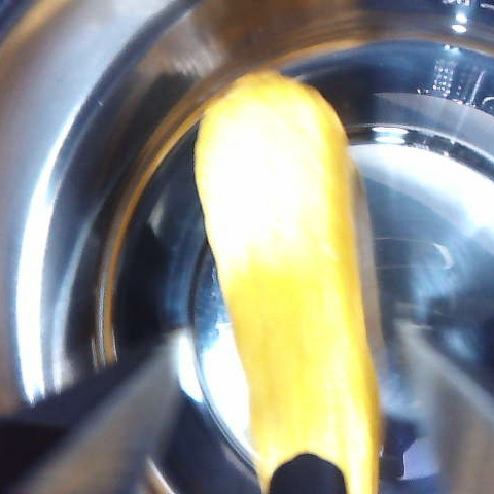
<question>Which half of the photo, right or left, would you crop off to get rid of the part of the shiny steel bowl at column 479, row 206? Return JSON.</question>
<answer>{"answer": "right"}</answer>
<question>A card covers exactly one half of the image, left or right. Which half must it be if the part of the shiny steel bowl at column 479, row 206 is showing? Return JSON.</question>
<answer>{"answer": "left"}</answer>
